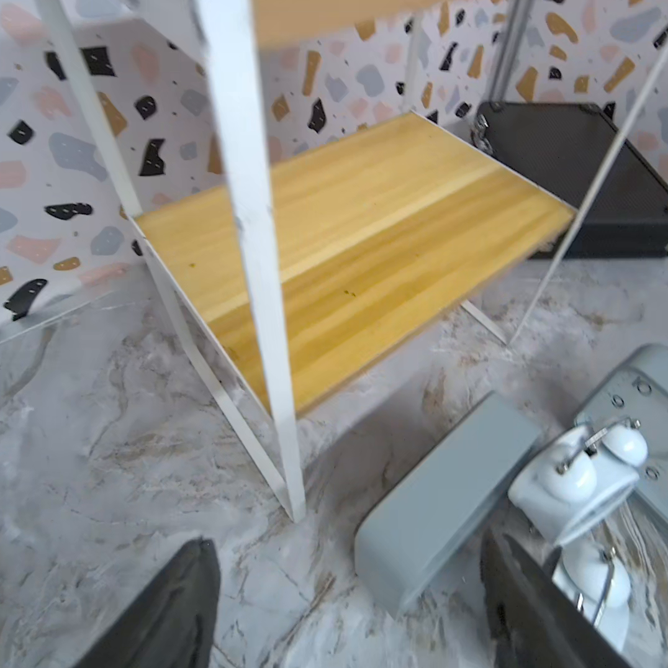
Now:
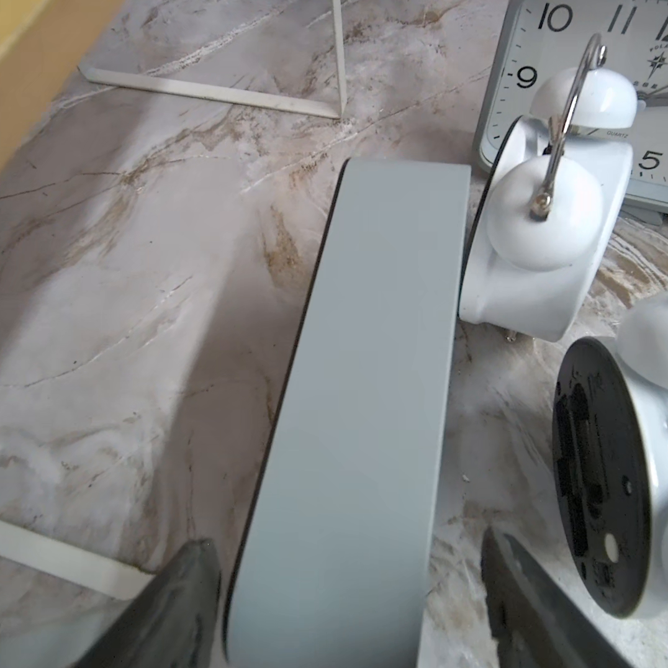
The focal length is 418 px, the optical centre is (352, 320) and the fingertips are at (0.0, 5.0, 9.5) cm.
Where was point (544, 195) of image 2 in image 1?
[565, 464]
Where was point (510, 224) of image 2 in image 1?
[547, 467]
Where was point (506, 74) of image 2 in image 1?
[606, 392]
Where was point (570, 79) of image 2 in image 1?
[615, 425]
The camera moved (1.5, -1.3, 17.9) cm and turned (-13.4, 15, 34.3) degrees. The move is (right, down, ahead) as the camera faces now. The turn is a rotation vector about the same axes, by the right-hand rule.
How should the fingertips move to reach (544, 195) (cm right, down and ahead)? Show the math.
In image 1: (565, 464)
Lens distortion: small
Corrected for the turn = (565, 464) rotated by (13.4, -15, -34.3) degrees = (454, 261)
Parallax in x = 454 - 544 = -90 px
Pixels from centre = 454 - 352 = 102 px
Depth = (focal length * move right - pixels from centre * move ahead) / parallax = (418 * 1.5 - 102 * 17.9) / (-90) = (627 - 1825.8) / (-90) = -1198.8 / (-90) = 13.3 cm
Right of the camera ≈ 6.1 cm
Down from the camera ≈ -3.7 cm
Offset = (right, down, depth) - fingertips = (6.1, -3.7, 13.3) - (0.0, 5.0, 9.5) = (6.1, -8.7, 3.8) cm
Would the fingertips close on that exact spot? no
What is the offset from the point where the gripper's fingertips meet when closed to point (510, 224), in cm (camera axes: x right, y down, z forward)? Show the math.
In image 1: (547, 467)
Lens distortion: small, but non-square pixels can throw off triangulation
Depth by eye ≈ 13.9 cm
Right of the camera ≈ 5.3 cm
Down from the camera ≈ -3.0 cm
Offset = (right, down, depth) - fingertips = (5.3, -3.0, 13.9) - (0.0, 5.0, 9.5) = (5.3, -8.0, 4.4) cm
Would the fingertips close on that exact spot? no
